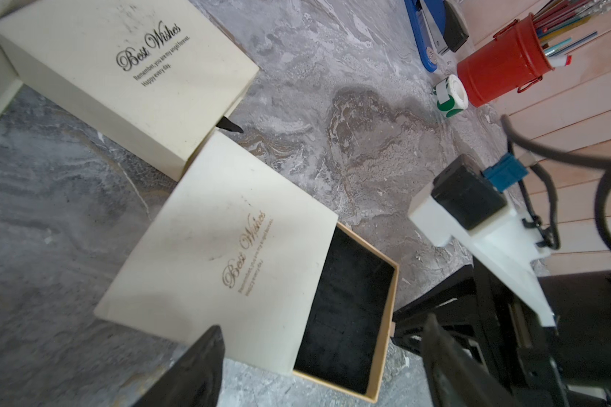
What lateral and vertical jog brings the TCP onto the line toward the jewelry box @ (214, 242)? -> Move the gripper 5.2 centimeters to the left and 1.5 centimeters up.
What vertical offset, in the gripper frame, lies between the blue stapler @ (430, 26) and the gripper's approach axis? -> I'd say 13.1 centimeters up.
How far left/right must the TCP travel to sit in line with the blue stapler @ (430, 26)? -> For the blue stapler @ (430, 26): 16.4 centimeters to the right.
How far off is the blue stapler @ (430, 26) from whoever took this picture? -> It's roughly 37.1 centimeters from the lens.
